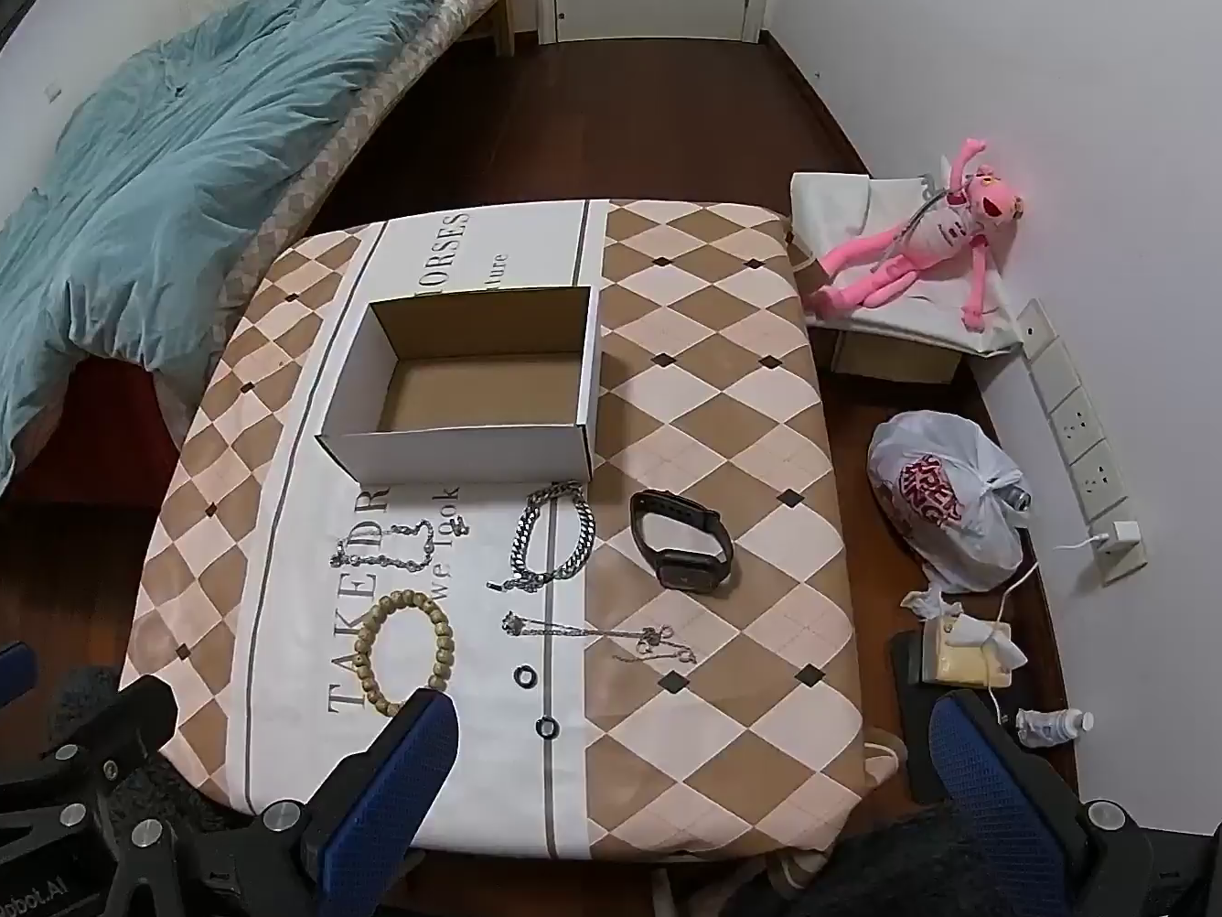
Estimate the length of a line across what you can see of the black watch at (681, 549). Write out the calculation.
True size ≈ 5.9 cm
Opposite edges: (681, 497), (681, 590)
Size in the image = 590 - 497 = 93 px
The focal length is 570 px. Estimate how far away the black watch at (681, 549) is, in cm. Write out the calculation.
Depth = focal length · true size / size in the image = 570 · 5.9 / 93 = 36.2 cm
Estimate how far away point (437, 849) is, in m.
0.28
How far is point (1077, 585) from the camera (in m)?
0.69
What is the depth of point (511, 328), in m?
0.39
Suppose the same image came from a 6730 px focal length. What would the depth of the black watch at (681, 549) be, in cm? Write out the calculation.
Depth = focal length · true size / size in the image = 6730 · 5.9 / 93 = 427.0 cm
